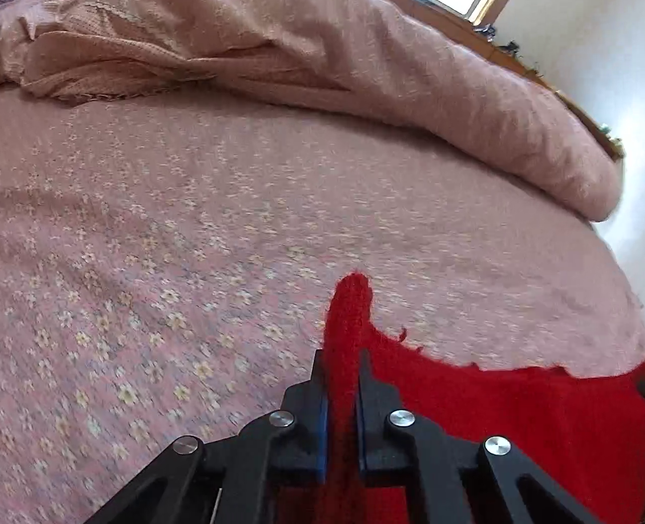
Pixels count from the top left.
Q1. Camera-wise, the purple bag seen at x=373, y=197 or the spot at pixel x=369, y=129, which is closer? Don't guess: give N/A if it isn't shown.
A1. N/A

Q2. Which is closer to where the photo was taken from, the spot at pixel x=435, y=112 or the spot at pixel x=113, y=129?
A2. spot at pixel x=113, y=129

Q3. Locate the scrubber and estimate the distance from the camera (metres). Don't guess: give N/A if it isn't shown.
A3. N/A

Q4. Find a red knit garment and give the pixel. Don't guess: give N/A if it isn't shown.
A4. x=518, y=424

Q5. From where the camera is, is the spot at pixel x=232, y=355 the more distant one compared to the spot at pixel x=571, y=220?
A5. No

